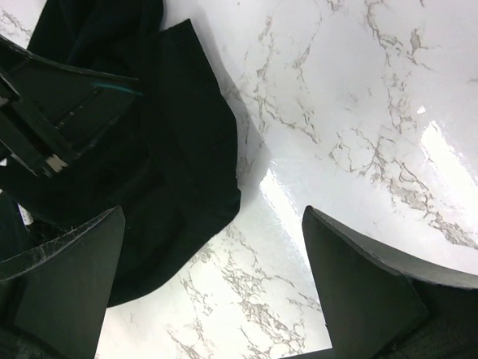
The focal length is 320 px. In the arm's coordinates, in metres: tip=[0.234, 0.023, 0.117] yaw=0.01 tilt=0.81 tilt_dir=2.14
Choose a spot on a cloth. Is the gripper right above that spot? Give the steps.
Cloth: at (164, 164)
Going straight down, the gripper lands at: (281, 172)
Offset right in the image ≈ -0.084 m
Offset up in the image ≈ 0.005 m
Image right, in the arm's axes = (cos(yaw), sin(yaw)) = (cos(0.01), sin(0.01)) = (1.000, 0.010)
Image up, in the arm's axes = (-sin(yaw), cos(yaw)) = (-0.010, 1.000)
Move = offset right × image right + offset up × image up = -0.084 × (1.000, 0.010) + 0.005 × (-0.010, 1.000) = (-0.084, 0.004) m
Target = tip + move = (0.234, 0.023) + (-0.084, 0.004) = (0.150, 0.027) m
Length of the move = √((-0.084)² + 0.004²) = 0.084 m
Lined up (within 0.02 m)? 0.084 ≥ 0.02, so no
